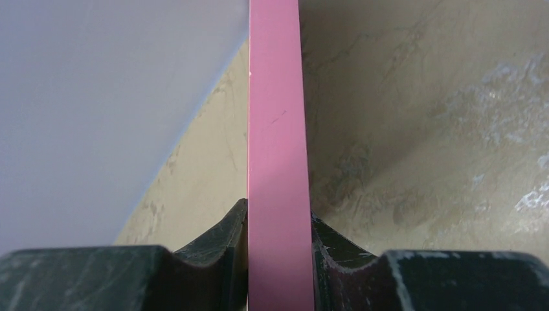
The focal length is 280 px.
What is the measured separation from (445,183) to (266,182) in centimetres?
21.5

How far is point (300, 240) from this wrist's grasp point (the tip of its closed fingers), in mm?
56

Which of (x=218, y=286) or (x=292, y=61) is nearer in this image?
(x=218, y=286)

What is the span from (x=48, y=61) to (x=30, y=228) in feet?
1.655

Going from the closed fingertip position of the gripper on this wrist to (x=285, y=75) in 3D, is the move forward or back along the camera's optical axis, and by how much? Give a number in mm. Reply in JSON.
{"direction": "back", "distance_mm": 38}

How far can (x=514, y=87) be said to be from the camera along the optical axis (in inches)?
8.87

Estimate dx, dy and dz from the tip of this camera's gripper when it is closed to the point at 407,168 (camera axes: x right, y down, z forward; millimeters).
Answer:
(127, -18, 127)

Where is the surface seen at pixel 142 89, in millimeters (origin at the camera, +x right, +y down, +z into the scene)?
(-272, -137, 551)

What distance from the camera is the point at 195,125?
616mm

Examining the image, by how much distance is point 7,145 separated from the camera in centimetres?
53.4

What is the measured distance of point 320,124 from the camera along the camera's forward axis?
364 millimetres

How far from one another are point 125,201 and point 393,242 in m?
0.740

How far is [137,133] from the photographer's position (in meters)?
0.624

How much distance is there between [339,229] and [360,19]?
0.841 feet

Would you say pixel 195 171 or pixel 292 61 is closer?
pixel 292 61

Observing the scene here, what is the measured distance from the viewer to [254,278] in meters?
0.087

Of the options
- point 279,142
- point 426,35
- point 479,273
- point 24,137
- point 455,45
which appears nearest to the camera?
point 479,273

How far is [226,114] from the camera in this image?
1.744 feet

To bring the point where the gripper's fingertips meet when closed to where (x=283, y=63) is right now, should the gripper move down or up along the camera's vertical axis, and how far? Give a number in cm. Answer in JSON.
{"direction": "up", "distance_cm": 6.4}

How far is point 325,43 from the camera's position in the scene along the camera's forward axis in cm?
38.2

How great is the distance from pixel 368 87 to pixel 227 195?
28.7 centimetres

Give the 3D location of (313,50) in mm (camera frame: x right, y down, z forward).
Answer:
(47, -155, 398)

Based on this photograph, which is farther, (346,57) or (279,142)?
(346,57)

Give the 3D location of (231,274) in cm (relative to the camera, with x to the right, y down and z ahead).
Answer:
(-1.3, 3.2, 7.8)

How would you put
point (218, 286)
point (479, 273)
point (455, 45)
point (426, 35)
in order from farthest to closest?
point (426, 35), point (455, 45), point (218, 286), point (479, 273)

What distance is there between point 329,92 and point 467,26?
15.7cm

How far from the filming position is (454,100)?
25.5 cm
